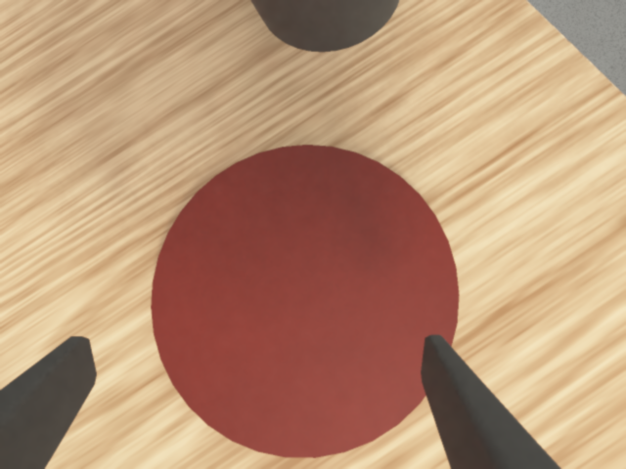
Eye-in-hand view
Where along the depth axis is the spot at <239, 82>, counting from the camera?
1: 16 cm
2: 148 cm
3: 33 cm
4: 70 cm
1: 16 cm
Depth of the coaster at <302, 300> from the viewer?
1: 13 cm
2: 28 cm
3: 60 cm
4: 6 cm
1: 13 cm
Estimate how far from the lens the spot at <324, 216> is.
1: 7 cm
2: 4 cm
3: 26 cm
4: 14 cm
4: 14 cm
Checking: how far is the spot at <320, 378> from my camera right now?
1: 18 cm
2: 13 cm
2: 13 cm
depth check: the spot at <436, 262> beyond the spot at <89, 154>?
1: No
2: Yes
1: No
